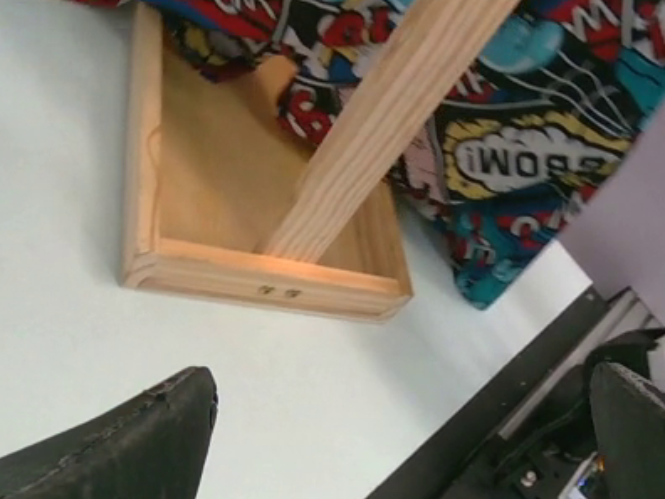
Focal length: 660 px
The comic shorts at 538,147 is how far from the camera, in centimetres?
55.2
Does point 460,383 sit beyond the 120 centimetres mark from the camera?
No
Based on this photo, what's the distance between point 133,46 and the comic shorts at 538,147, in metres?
0.379
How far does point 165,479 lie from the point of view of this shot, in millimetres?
121
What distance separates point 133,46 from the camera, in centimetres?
64.0
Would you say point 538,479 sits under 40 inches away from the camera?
Yes
